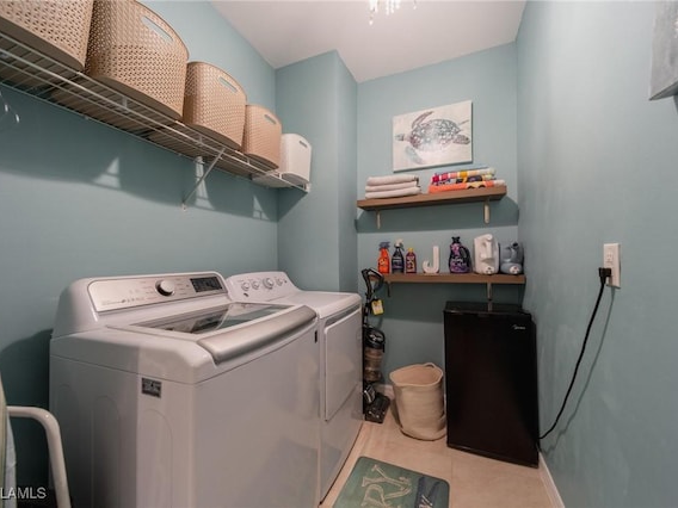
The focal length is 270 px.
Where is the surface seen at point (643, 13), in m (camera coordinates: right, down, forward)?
(0.79, -0.63, 0.68)

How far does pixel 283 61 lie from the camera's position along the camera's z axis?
7.41 feet

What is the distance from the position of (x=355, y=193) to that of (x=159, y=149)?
1457 mm

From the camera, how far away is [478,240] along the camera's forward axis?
1.92 meters

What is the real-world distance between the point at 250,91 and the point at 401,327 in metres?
2.21

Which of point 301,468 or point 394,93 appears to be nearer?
point 301,468

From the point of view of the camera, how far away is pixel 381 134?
241 cm

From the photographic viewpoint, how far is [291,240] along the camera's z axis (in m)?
2.28

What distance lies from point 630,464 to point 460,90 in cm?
240

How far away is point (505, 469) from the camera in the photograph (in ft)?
5.02

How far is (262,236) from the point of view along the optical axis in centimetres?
218

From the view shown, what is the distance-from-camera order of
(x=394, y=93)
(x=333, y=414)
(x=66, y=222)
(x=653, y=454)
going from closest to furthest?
(x=653, y=454)
(x=66, y=222)
(x=333, y=414)
(x=394, y=93)

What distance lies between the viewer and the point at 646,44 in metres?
0.68

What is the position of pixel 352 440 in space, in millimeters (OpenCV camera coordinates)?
(92, 1183, 1721)

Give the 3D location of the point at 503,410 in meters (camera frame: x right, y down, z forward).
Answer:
(0.98, 0.93, 1.59)

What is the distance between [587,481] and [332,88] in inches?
103

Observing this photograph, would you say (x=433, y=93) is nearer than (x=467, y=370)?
No

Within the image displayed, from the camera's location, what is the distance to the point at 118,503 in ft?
2.55

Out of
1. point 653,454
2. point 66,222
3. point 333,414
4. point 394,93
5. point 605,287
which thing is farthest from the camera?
point 394,93

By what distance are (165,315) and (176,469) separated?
0.58m

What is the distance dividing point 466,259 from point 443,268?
8.7 inches

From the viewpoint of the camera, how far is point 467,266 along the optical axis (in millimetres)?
1990
